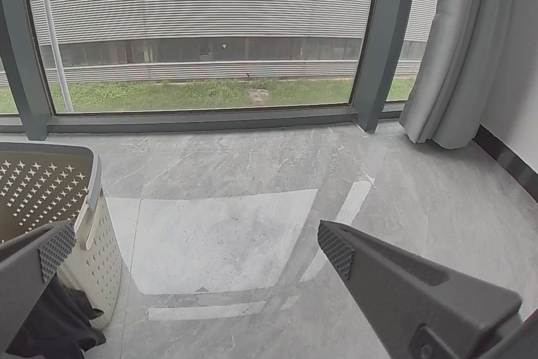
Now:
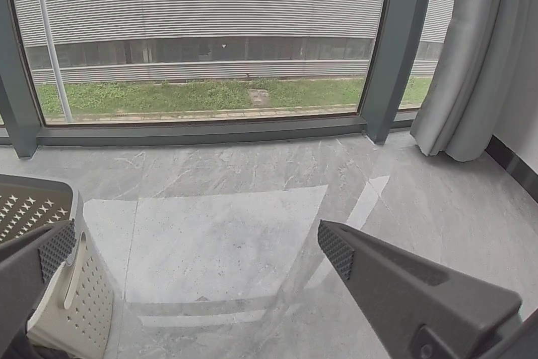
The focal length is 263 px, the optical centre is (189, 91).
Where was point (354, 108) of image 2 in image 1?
[345, 100]
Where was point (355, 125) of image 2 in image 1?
[346, 114]
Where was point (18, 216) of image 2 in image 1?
[39, 184]
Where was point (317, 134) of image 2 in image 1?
[310, 123]
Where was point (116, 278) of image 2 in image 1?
[124, 247]
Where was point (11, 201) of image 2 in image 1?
[34, 169]
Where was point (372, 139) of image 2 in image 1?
[363, 128]
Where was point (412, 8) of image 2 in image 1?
[397, 4]
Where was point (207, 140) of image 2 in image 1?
[207, 127]
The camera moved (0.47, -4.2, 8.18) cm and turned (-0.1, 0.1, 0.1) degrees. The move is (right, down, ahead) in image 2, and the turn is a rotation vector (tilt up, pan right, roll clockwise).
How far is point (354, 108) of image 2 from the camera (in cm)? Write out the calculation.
Match in image 1: (345, 100)
Lens distortion: too large to triangulate
Estimated depth ≈ 108.7 cm
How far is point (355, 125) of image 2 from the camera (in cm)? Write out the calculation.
Match in image 1: (346, 114)
Lens distortion: too large to triangulate
Estimated depth ≈ 102.6 cm
